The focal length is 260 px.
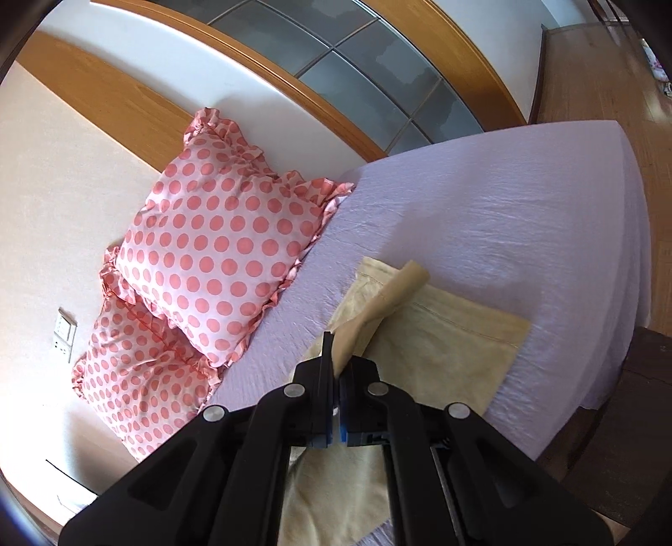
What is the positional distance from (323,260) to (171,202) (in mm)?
344

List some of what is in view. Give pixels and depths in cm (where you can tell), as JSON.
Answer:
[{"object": "wooden floor", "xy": [588, 71]}, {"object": "pants", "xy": [441, 348], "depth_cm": 14.8}, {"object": "sheet", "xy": [524, 219], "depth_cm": 14.5}]

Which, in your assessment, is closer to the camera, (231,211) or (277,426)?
(277,426)

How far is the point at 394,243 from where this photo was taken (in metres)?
0.264

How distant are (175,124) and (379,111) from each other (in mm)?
892

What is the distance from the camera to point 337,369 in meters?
0.097

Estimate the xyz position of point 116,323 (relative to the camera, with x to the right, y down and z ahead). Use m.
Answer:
(-0.549, 0.127, 0.467)

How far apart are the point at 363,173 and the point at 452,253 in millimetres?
347

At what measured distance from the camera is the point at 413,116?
1076mm

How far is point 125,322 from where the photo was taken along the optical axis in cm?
48.3

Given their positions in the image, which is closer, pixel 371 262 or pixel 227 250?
pixel 371 262

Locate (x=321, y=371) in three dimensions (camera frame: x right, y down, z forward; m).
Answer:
(-0.005, 0.037, 0.093)

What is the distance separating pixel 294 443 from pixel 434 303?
13.3cm

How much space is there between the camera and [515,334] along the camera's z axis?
11.4cm

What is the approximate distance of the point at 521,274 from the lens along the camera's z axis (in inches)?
5.10

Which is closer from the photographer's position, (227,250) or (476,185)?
(476,185)

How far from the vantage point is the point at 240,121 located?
0.550 metres

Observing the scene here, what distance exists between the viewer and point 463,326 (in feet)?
0.469
